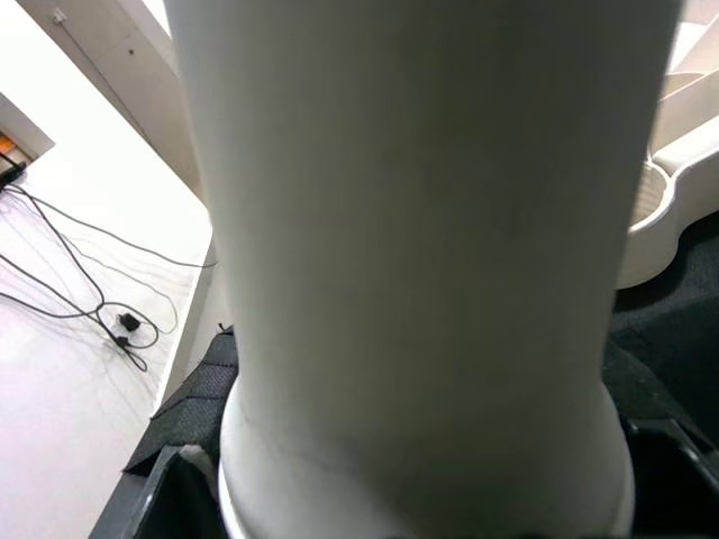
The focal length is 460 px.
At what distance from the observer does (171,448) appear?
0.211 ft

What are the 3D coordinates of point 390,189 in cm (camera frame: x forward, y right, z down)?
(5.2, 0.3, -0.9)

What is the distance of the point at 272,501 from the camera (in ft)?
0.209

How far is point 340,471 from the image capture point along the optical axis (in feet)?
0.200

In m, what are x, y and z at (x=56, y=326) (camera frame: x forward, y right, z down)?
(1.222, -0.825, 0.153)

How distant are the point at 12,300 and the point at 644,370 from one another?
1.421 meters

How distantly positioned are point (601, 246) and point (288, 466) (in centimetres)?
5.0

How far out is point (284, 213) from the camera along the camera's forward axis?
0.052 m

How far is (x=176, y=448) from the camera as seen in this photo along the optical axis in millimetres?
65

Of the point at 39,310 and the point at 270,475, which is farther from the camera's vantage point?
the point at 39,310

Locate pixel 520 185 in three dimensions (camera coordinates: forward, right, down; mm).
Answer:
(50, 17, -9)

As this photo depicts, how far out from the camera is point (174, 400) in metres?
0.071

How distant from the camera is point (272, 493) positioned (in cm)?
6.4

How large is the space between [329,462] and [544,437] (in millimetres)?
29

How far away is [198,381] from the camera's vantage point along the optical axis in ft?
0.244

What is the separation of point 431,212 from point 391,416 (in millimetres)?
26

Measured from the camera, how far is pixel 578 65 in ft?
0.158

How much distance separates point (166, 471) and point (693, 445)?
0.070m

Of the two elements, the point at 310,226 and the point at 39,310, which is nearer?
the point at 310,226

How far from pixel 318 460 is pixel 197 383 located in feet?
0.082

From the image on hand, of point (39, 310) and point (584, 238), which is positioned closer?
point (584, 238)
